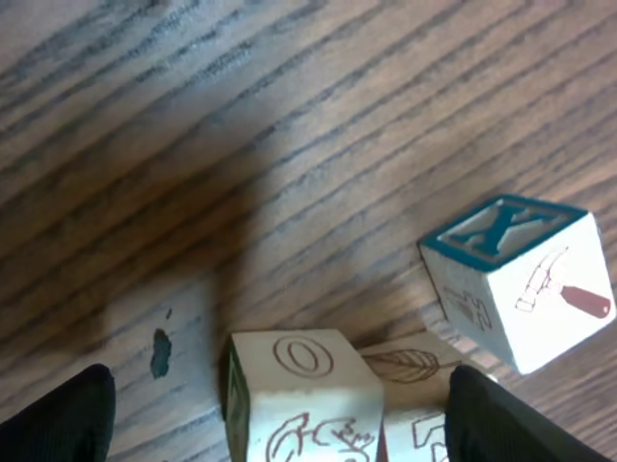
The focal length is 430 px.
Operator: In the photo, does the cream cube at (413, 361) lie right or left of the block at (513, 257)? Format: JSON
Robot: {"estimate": "left"}
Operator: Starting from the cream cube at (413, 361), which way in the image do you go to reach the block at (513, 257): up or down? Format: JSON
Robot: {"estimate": "up"}
